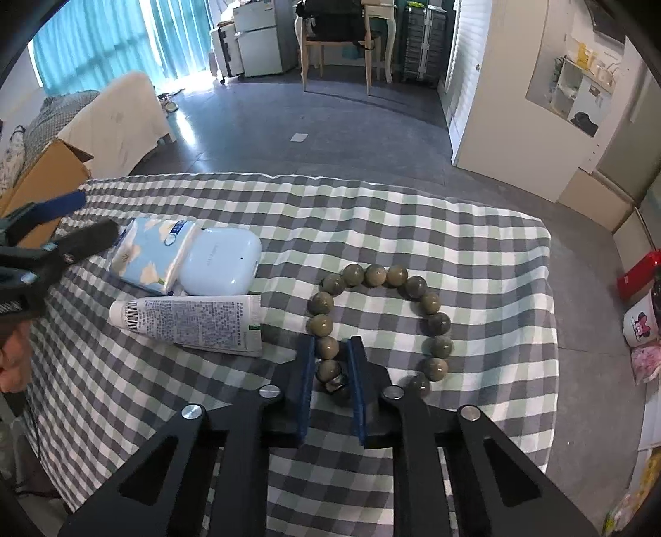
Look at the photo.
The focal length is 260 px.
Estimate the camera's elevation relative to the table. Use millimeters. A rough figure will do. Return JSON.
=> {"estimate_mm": 126}
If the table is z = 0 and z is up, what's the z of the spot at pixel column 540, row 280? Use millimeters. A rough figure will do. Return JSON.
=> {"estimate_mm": 16}
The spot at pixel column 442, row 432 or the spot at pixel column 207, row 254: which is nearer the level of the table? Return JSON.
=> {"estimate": "spot at pixel column 207, row 254"}
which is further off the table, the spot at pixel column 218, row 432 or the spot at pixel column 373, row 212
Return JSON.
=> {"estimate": "spot at pixel column 218, row 432"}
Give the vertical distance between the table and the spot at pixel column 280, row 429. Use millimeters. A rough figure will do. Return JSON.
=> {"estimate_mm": 52}
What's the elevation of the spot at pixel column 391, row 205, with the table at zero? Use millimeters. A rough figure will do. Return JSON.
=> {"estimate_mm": 0}
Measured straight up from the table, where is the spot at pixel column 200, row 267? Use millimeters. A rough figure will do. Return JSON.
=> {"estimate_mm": 15}
